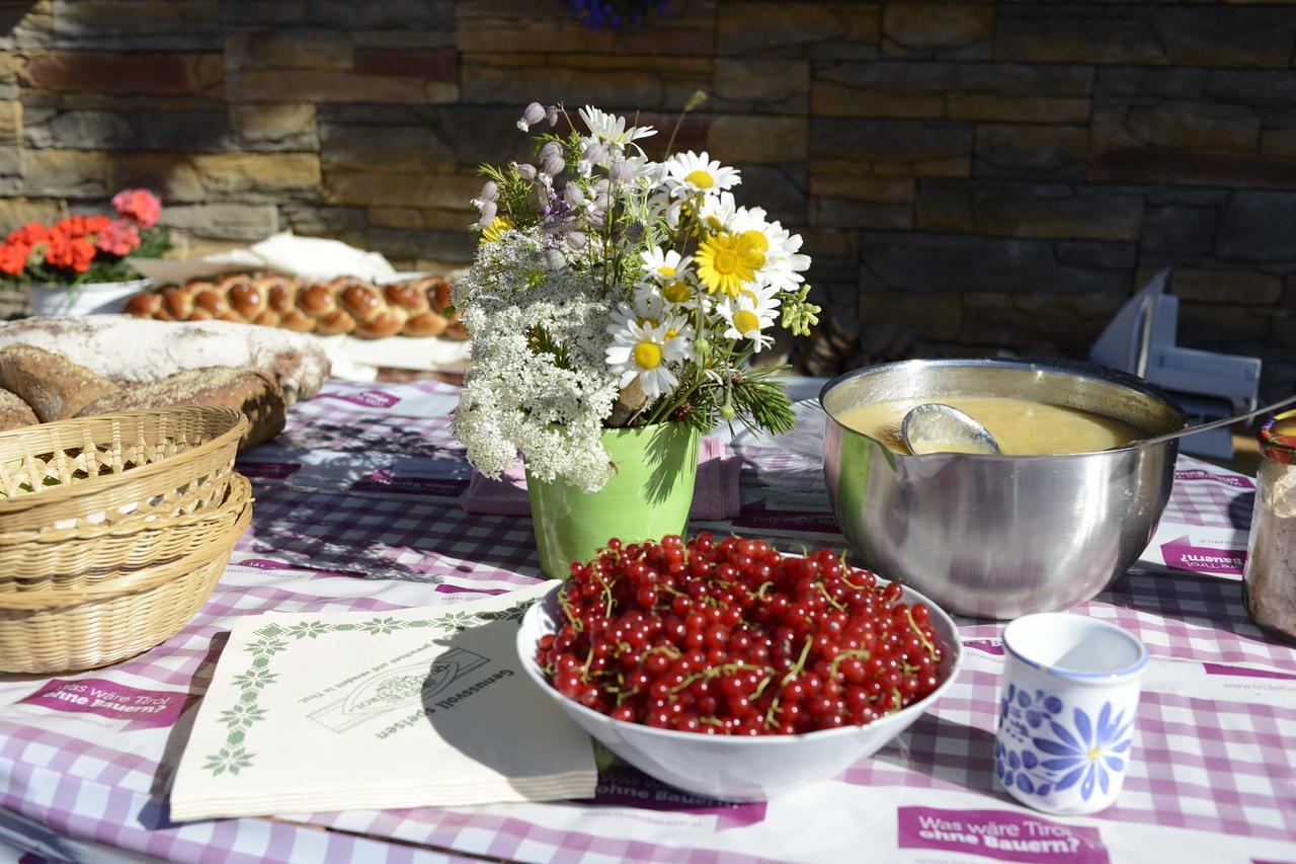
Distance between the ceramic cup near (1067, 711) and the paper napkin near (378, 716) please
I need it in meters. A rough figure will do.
0.35 meters

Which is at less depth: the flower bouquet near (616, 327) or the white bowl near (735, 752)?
The white bowl

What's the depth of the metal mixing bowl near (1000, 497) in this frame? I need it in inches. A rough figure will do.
35 inches

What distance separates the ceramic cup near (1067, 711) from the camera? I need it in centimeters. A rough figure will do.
77 centimeters

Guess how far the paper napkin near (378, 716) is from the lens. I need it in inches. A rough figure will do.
33 inches

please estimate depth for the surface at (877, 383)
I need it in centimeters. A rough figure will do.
107 centimeters

